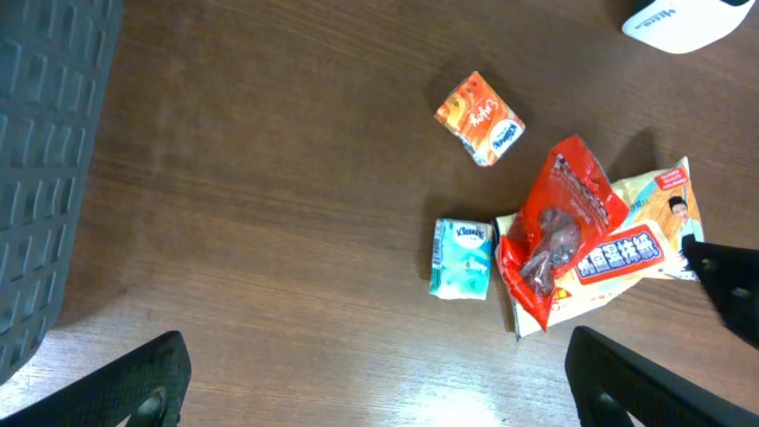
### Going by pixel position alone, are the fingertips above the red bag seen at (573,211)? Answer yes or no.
No.

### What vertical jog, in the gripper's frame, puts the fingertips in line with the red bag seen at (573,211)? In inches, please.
Down: 3.1 in.

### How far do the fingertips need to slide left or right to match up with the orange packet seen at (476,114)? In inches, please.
Right: 3.5 in.

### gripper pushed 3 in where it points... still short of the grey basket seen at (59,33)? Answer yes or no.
Yes.

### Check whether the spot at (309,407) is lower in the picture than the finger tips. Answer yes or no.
Yes.

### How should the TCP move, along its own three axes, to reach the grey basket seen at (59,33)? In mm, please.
Left: 198 mm; up: 69 mm; forward: 190 mm.

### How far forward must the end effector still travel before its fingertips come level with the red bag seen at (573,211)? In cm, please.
~24.5 cm.

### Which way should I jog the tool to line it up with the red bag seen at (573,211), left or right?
Right.

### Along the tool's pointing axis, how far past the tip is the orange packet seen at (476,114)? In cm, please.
~29.1 cm.

